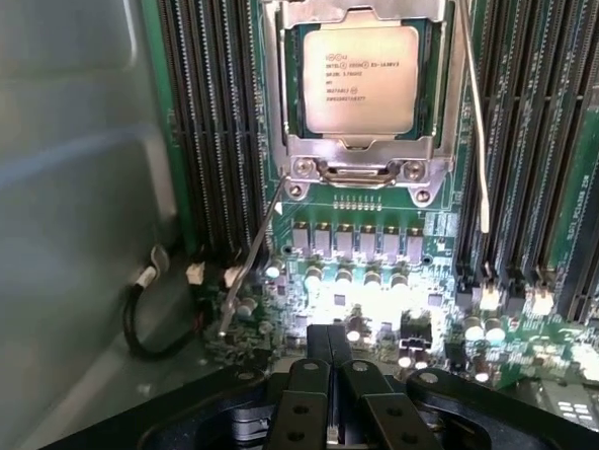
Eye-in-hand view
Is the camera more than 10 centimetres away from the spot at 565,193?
yes
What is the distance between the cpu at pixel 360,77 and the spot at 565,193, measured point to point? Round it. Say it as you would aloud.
nine centimetres
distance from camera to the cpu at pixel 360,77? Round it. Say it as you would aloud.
fifteen centimetres
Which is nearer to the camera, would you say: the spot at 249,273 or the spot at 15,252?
the spot at 15,252
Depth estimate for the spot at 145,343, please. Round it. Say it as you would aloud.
eighteen centimetres
